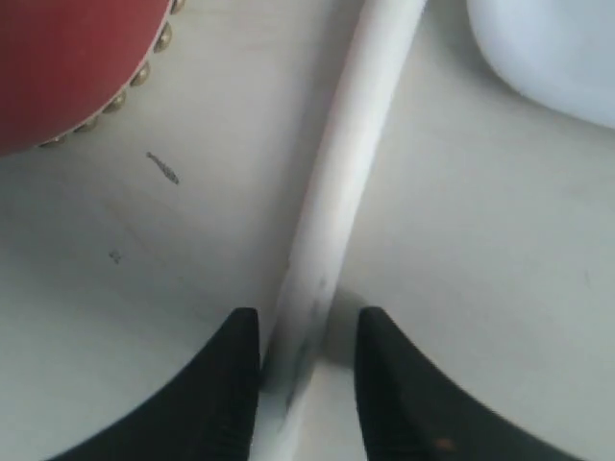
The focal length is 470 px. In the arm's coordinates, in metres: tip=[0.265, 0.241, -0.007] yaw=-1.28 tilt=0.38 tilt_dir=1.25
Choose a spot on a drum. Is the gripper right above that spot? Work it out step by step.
Drum: pixel (73, 55)
Where the gripper would land: (316, 338)
Gap right in the image ≈ -0.050 m
Gap up in the image ≈ 0.068 m
Image right, in the arm's axes = (cos(yaw), sin(yaw)) = (cos(-1.28), sin(-1.28)) = (0.287, -0.958)
Image up, in the arm's axes = (-sin(yaw), cos(yaw)) = (0.958, 0.287)
Move = gap right × image right + gap up × image up = -0.050 × (0.287, -0.958) + 0.068 × (0.958, 0.287) = (0.051, 0.067) m
New position = tip + move = (0.265, 0.241) + (0.051, 0.067) = (0.316, 0.308) m
Distance to move = √(0.051² + 0.067²) = 0.084 m
Lined up (within 0.02 m)? 0.084 ≥ 0.02, so no
